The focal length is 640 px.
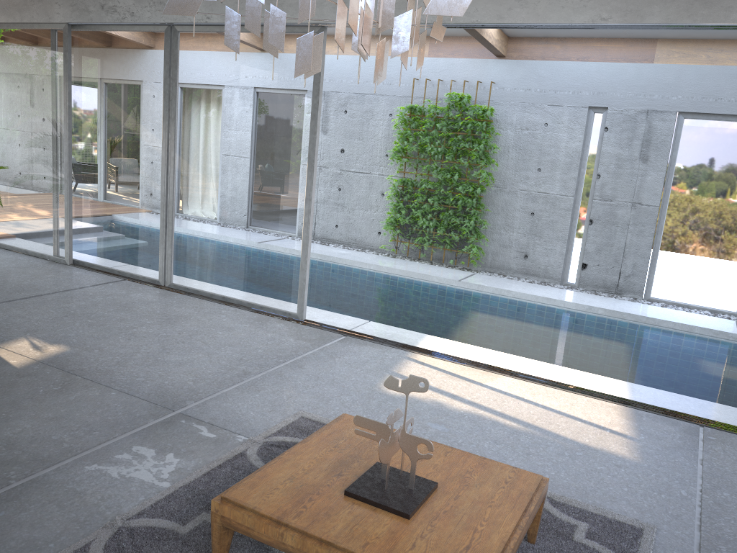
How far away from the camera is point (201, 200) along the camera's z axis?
663 cm

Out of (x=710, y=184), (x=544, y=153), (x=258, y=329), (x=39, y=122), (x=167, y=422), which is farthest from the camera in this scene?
(x=544, y=153)

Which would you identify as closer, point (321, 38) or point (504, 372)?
point (321, 38)

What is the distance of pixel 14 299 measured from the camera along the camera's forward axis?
6078 millimetres

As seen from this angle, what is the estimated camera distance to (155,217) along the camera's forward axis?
698cm

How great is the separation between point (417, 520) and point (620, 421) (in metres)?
2.60

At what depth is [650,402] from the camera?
16.3ft

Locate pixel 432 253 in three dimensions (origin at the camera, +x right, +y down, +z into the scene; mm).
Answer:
(995, -361, 9857)

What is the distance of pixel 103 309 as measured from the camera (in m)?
6.02

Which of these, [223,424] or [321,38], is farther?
[223,424]

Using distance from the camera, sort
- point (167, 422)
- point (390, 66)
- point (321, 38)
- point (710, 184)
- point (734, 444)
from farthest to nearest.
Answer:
point (390, 66), point (710, 184), point (734, 444), point (167, 422), point (321, 38)

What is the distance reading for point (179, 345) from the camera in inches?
207

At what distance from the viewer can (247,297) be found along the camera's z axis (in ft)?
21.4

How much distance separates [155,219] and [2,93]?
2.76 metres

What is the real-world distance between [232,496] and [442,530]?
33.1 inches

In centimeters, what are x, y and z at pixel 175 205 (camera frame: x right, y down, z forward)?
(-206, -76, 682)

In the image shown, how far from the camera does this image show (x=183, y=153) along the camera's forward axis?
666cm

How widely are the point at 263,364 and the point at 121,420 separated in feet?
4.37

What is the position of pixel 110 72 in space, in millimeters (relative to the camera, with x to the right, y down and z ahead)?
(-2823, -2232, 6982)

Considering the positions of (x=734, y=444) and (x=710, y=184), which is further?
(x=710, y=184)

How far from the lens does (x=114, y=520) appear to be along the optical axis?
2.85m

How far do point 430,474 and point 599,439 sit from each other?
185 centimetres

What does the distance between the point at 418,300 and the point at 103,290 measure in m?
3.55
